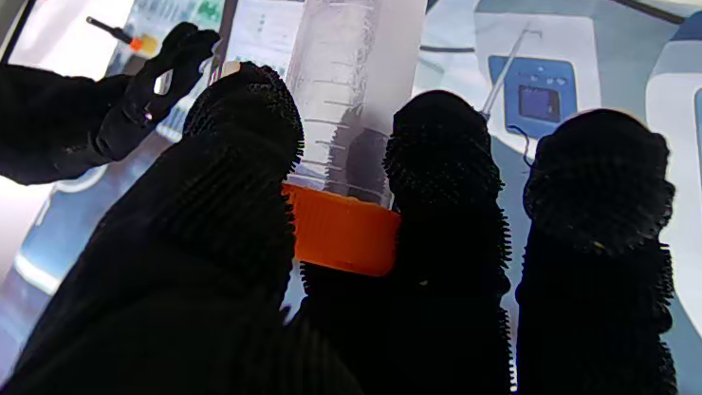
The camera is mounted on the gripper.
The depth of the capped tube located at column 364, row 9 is 125 millimetres.
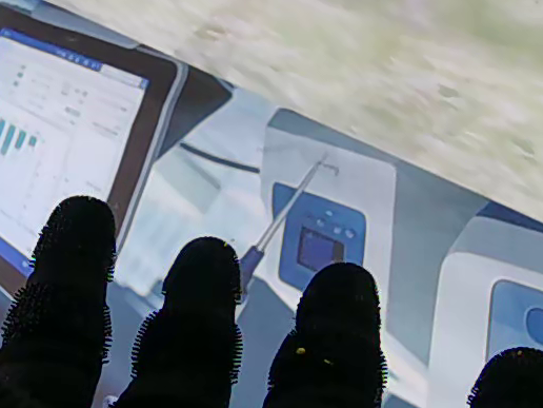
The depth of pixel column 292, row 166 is 651 millimetres.
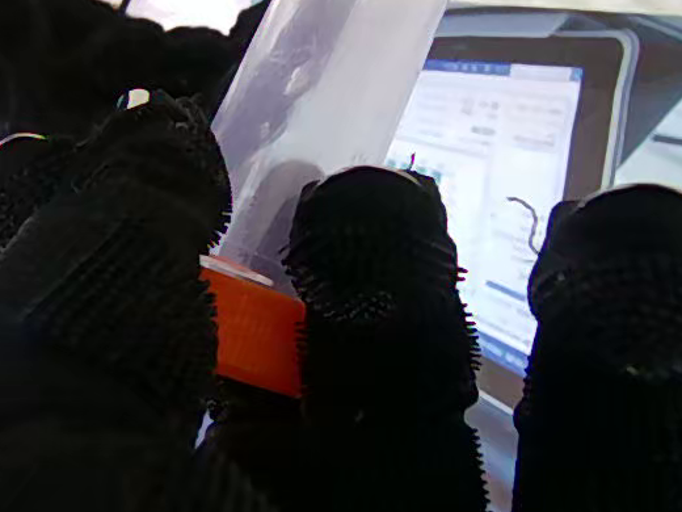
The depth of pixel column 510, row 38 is 849 millimetres.
